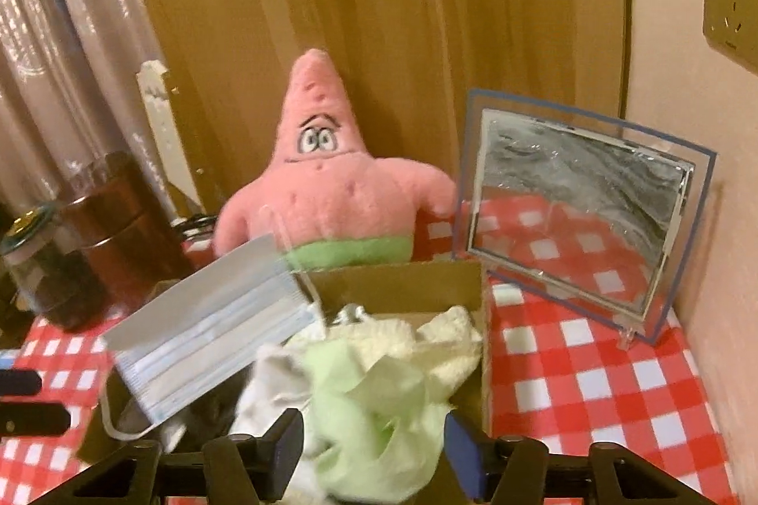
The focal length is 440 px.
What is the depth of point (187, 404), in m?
0.326
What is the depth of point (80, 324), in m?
0.495
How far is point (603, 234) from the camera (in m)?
0.317
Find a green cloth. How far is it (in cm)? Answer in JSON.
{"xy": [379, 420], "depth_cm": 24.1}
